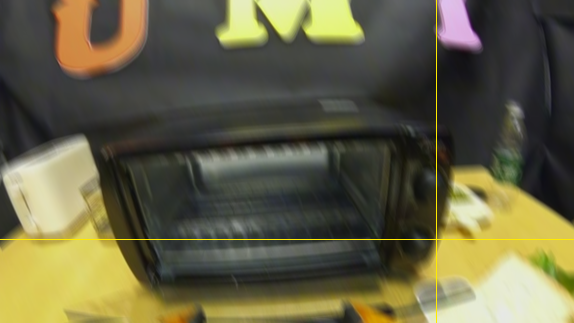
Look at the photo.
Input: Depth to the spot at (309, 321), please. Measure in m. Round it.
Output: 0.13 m
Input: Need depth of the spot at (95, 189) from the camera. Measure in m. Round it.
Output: 0.38 m
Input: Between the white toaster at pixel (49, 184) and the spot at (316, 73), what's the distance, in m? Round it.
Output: 0.58 m
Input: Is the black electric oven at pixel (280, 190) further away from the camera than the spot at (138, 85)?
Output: nope
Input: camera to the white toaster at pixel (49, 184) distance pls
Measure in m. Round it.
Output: 0.36 m
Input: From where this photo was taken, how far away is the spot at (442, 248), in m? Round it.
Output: 0.33 m
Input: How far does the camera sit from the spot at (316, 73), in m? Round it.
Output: 0.62 m
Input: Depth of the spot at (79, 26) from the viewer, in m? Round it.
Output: 0.51 m
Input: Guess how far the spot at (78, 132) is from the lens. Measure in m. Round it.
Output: 0.58 m
